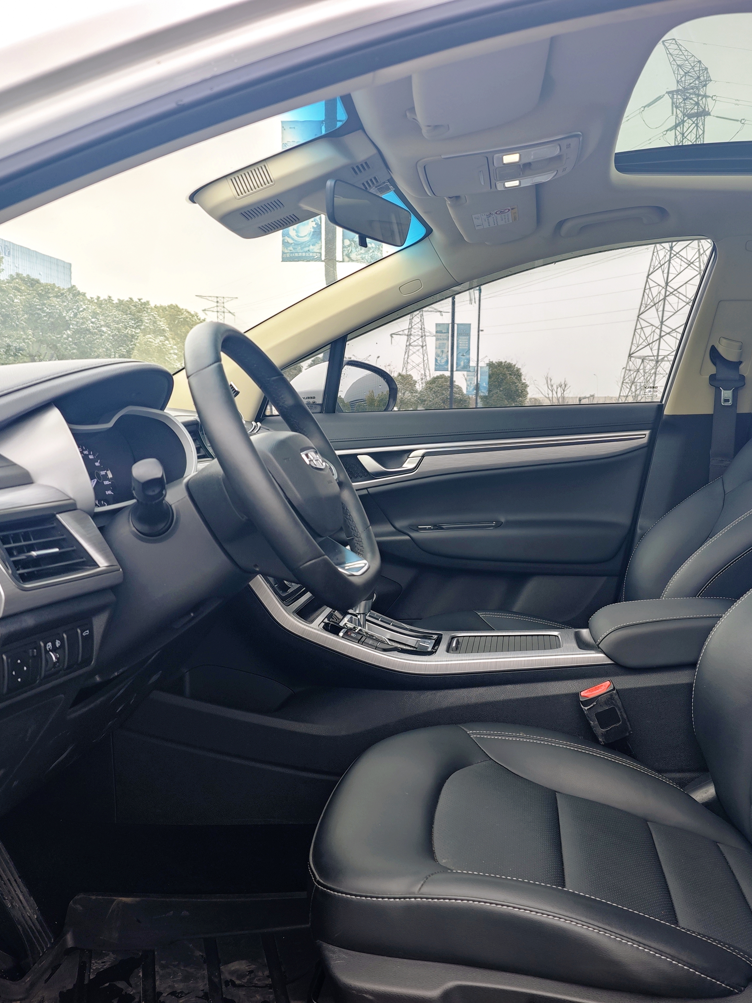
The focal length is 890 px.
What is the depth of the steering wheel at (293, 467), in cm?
101.9
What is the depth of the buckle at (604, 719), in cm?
129.8
